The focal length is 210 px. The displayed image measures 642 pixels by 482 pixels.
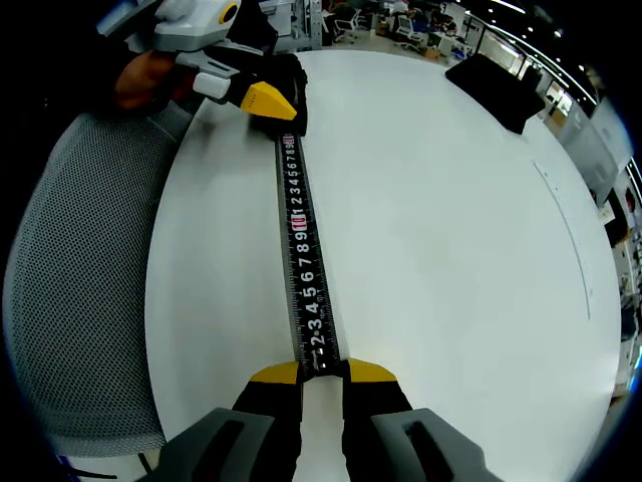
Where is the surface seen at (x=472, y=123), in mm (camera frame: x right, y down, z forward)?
(222, -196, 214)

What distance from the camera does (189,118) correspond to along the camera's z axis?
241mm

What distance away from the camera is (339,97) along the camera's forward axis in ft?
0.708

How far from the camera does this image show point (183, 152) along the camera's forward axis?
0.639ft

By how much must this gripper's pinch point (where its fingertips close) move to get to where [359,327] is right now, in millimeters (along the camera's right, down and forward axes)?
(19, -14, 6)

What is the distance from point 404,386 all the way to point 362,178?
16.5 cm

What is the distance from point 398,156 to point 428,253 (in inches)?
3.94

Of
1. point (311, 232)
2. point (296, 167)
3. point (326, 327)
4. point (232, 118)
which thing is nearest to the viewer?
point (326, 327)

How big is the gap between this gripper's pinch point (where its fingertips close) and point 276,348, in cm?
3.5

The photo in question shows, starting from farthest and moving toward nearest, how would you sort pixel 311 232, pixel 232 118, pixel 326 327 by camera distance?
pixel 232 118, pixel 311 232, pixel 326 327

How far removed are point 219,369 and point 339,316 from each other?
0.307 ft

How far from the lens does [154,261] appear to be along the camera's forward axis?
147mm

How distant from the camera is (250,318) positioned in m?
0.133

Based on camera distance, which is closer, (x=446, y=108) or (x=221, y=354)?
(x=221, y=354)

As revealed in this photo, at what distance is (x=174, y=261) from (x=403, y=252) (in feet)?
0.608

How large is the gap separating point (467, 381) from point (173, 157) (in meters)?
0.404

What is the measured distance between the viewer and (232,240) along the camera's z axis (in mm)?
153

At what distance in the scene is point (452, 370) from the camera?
11.8 cm

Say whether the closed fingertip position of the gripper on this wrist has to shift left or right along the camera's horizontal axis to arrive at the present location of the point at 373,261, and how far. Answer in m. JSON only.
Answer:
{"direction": "right", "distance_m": 0.031}

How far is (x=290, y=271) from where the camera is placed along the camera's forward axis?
0.415 ft

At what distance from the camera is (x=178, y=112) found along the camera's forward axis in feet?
0.729

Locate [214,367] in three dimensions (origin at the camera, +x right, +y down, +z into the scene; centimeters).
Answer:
(-7.8, 8.0, 12.0)

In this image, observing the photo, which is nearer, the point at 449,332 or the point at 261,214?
the point at 449,332

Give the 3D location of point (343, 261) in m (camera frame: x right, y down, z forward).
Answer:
(0.013, 0.005, 0.146)

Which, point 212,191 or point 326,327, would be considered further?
point 212,191

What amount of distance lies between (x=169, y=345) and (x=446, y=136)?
13.88 inches

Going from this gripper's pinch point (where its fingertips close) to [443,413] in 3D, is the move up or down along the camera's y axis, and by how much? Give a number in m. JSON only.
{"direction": "down", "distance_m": 0.057}
